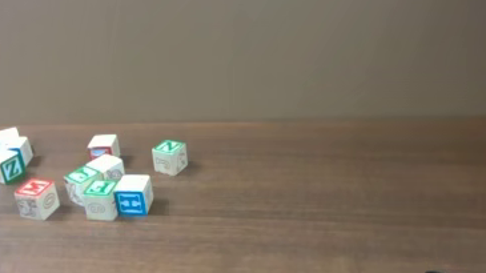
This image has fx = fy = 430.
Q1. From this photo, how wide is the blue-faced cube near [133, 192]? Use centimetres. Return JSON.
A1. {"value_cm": 3.6}

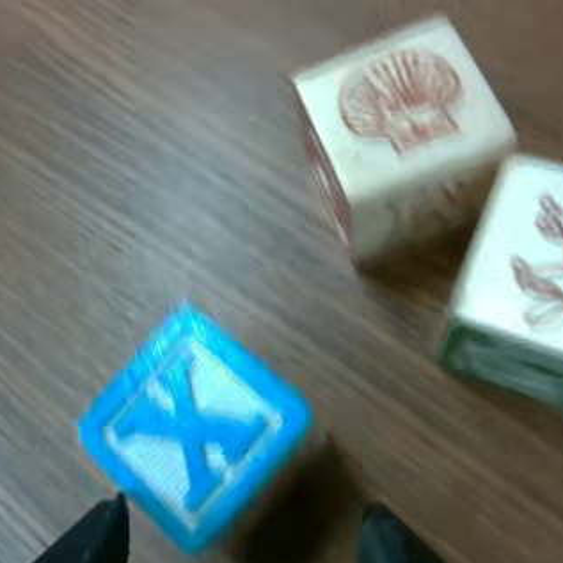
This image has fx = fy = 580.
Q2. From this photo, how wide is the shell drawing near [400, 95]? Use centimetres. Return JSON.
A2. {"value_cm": 2.1}

